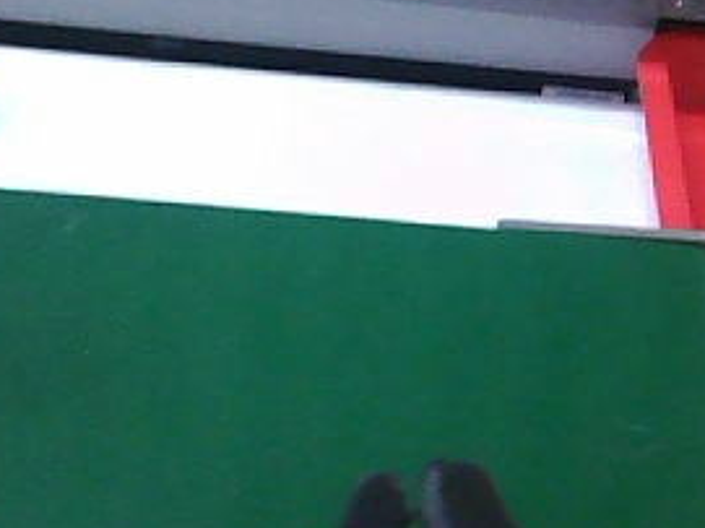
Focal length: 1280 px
Point (240,50) is more remote from the camera than point (578,422) by 0.24 m.
Out of point (110,318) and point (529,115), closest to the camera is point (110,318).
Point (508,308) appears at a camera distance of 0.39 m.
